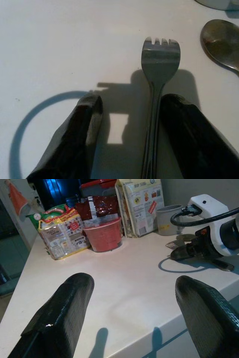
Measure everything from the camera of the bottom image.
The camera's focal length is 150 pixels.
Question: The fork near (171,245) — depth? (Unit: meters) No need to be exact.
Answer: It's about 0.41 meters away.

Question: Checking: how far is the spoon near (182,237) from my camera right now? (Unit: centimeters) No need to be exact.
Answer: The spoon near (182,237) sits about 44 centimeters away.

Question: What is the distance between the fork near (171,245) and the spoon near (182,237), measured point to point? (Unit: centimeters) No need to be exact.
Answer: Just about 6 centimeters.

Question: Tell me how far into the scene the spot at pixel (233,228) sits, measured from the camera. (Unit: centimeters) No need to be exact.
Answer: 22 centimeters or so.

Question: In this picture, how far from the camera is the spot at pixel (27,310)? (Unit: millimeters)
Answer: It's 290 millimeters away.

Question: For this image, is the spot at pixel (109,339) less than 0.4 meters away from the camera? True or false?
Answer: true

